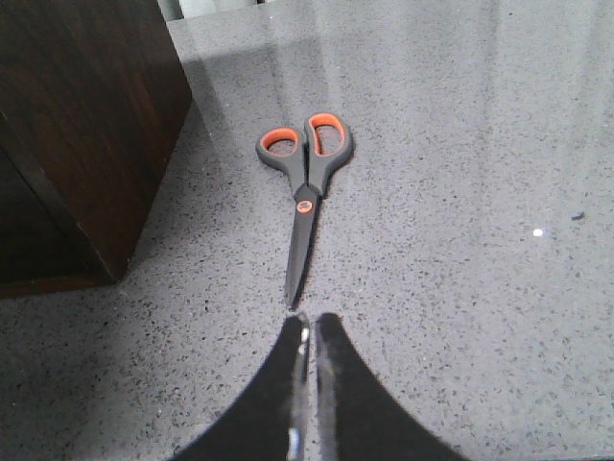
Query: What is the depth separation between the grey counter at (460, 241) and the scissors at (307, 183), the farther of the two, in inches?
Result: 2.3 inches
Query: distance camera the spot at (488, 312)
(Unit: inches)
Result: 9.7 inches
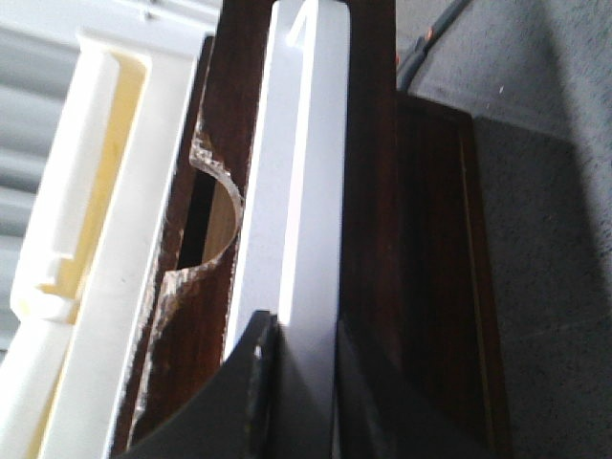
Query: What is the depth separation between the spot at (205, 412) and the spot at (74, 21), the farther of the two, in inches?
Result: 31.7 inches
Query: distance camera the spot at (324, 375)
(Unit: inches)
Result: 3.8 inches
